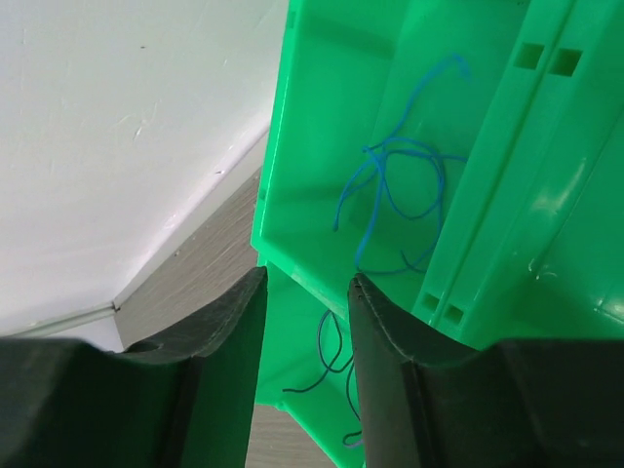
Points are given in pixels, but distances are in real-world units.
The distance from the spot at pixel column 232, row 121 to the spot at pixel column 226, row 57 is 8 centimetres.
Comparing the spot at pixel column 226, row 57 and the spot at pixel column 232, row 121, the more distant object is the spot at pixel column 232, row 121.
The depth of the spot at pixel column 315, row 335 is 31 centimetres.
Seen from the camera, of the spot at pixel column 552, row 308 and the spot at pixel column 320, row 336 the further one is the spot at pixel column 320, row 336.
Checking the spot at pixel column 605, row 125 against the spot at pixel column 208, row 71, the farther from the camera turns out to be the spot at pixel column 208, row 71.
